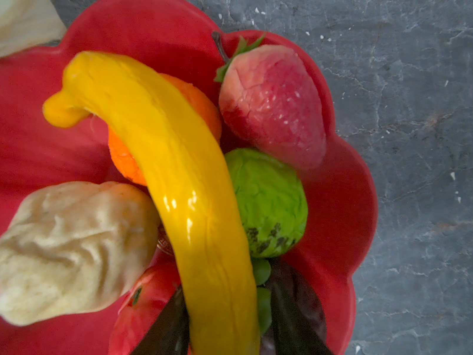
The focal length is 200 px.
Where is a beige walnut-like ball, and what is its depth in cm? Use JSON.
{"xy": [62, 248], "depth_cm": 8.4}
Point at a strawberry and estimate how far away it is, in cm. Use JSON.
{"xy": [271, 104], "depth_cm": 9.5}
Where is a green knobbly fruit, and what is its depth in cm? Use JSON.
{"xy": [268, 203], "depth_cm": 10.3}
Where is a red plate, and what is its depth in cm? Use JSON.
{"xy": [7, 138], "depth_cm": 11.0}
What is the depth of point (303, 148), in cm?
10.8
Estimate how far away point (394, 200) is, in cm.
19.3
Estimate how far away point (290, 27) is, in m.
0.172
